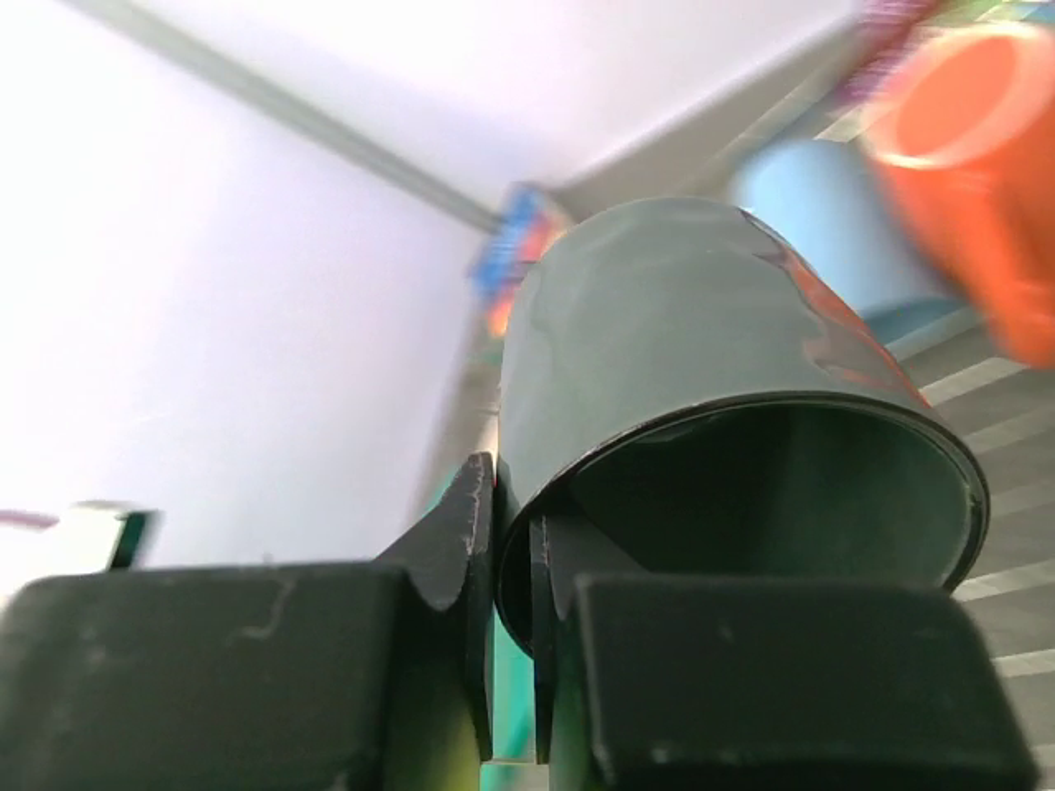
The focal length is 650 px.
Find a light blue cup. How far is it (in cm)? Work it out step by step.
Position in the image: (811, 190)
Opposite edges: (769, 149), (942, 316)
Apparent size = sqrt((942 - 769)^2 + (316 - 149)^2) = 240 px
Physical size: about 11.7 cm
Distance = focal length * physical size / apparent size = 650 * 11.7 / 240 = 31.7 cm
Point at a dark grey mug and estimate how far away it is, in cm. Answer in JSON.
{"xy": [698, 396], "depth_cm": 10.0}
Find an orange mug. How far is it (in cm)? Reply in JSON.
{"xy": [958, 139], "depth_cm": 21.7}
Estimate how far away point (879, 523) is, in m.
0.140
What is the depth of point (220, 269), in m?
0.758
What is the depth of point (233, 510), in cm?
74.5
